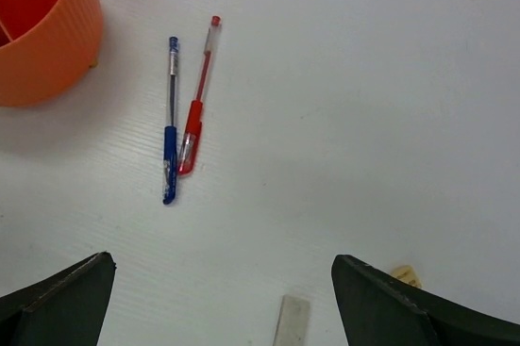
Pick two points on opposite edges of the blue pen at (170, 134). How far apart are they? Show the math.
Real size ≈ 14.8 cm
Edge pixels: (169, 204), (172, 37)
Apparent size = sqrt((172 - 169)^2 + (204 - 37)^2) = 167 px
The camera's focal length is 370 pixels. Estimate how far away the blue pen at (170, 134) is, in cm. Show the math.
Depth = focal length * real size / apparent size = 370 * 14.8 / 167 = 32.8 cm
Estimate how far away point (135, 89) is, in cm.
32.1
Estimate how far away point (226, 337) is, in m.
0.294
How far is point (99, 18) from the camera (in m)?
0.294
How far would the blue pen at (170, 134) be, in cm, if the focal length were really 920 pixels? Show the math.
Depth = focal length * real size / apparent size = 920 * 14.8 / 167 = 81.5 cm
